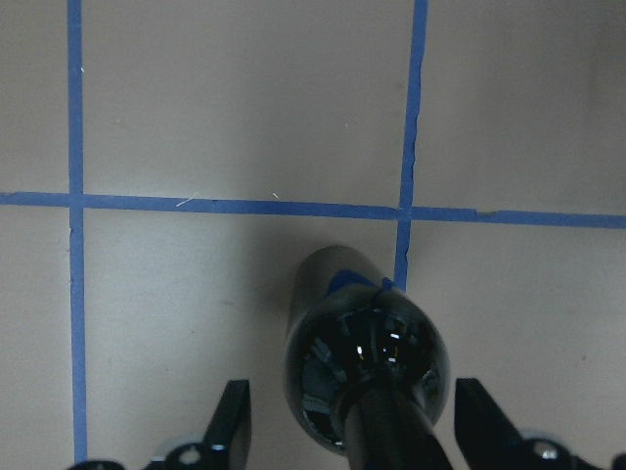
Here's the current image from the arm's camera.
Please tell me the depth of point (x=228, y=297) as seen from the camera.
About 34.3 cm
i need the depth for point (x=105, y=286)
About 33.9 cm
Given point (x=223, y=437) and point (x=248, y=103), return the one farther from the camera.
Point (x=248, y=103)
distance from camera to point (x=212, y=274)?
About 34.0 cm
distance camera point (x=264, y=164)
About 33.2 cm
